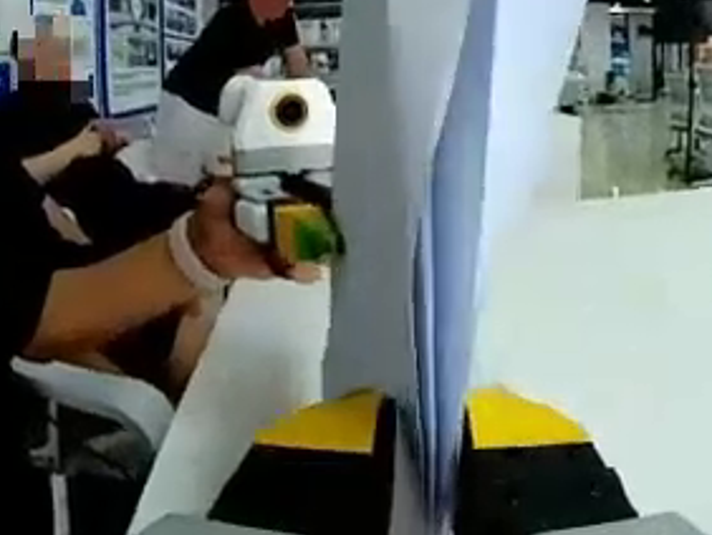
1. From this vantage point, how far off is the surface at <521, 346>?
33.5 cm
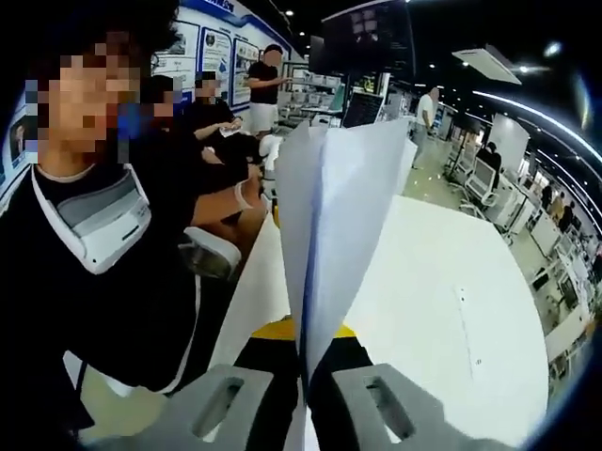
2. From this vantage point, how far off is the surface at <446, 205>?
237.8 cm
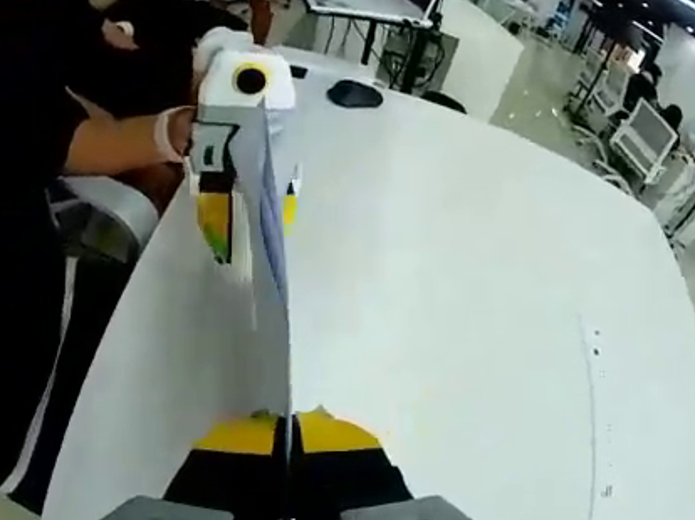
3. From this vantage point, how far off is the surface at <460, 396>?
35.2 cm
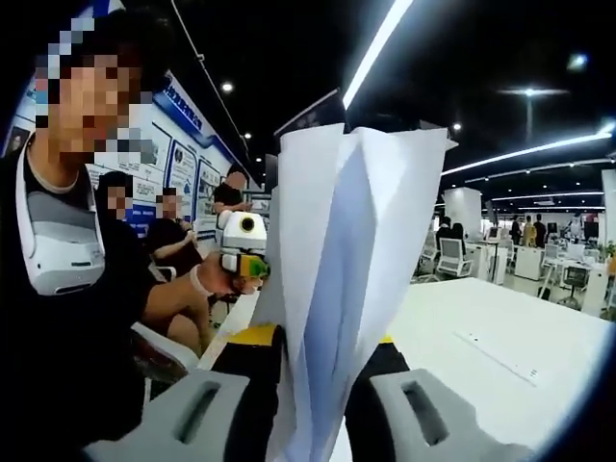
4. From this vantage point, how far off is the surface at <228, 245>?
30.8 cm
